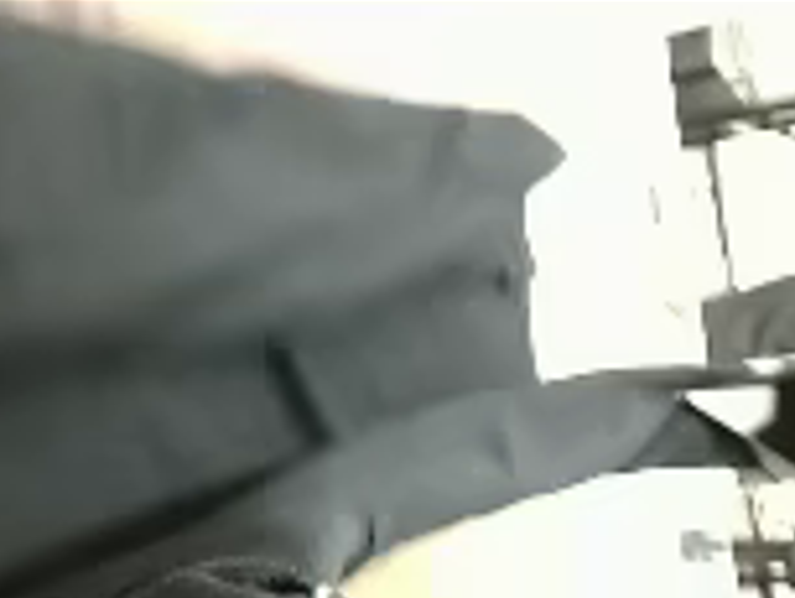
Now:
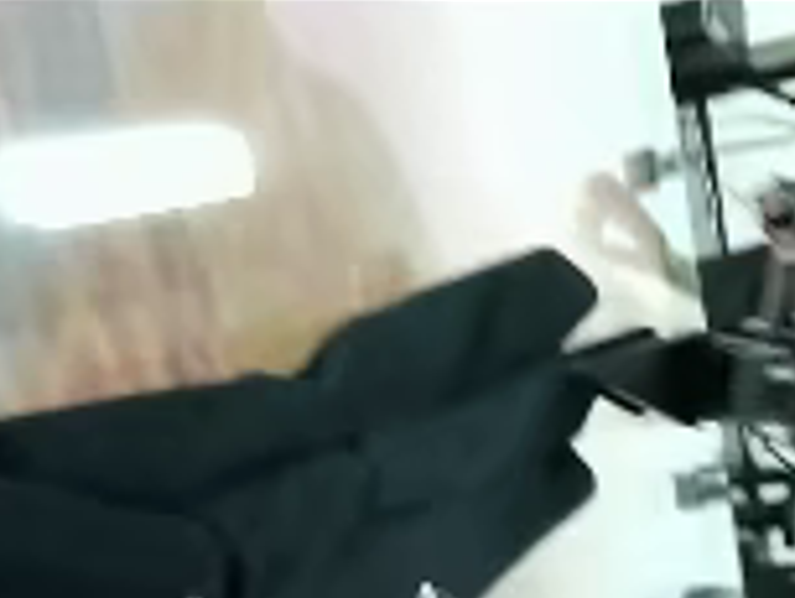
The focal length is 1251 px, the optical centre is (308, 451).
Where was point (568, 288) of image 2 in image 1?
[542, 154]
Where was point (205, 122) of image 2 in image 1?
out of view
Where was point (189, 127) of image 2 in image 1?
out of view
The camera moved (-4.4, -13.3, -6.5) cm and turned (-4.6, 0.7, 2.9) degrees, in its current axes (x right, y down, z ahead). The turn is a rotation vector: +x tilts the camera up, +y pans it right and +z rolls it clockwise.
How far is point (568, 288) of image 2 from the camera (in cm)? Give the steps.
In image 1: (542, 154)
Lens distortion: small
Corrected for the turn = (542, 154) rotated by (4.6, -0.7, -2.9) degrees = (513, 35)
Parallax in y = 35 − 288 = -253 px
Pixels from centre = 35 − 451 = -416 px
Depth = (focal length × move down − pixels from centre × move ahead) / parallax = (1251 × (-13.3) − (-416) × (-6.5)) / (-253) = (-16638.3 − 2704) / (-253) = -19342.3 / (-253) = 76.5 cm
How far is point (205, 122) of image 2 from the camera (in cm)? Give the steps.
In image 1: out of view, so can't triangulate
Depth by eye ≈ 50.5 cm
